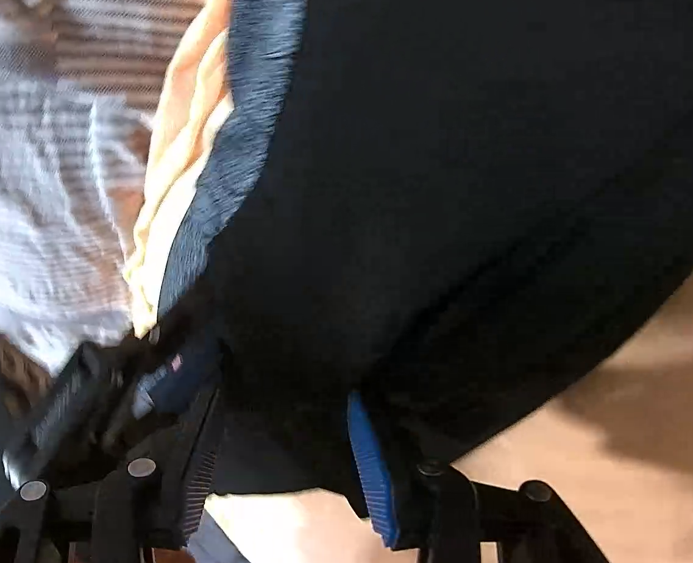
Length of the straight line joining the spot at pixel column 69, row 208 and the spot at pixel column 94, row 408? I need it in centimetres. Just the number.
25.0
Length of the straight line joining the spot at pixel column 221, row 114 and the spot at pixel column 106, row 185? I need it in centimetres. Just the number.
13.3
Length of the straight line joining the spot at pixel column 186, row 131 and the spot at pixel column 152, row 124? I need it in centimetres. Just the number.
3.1
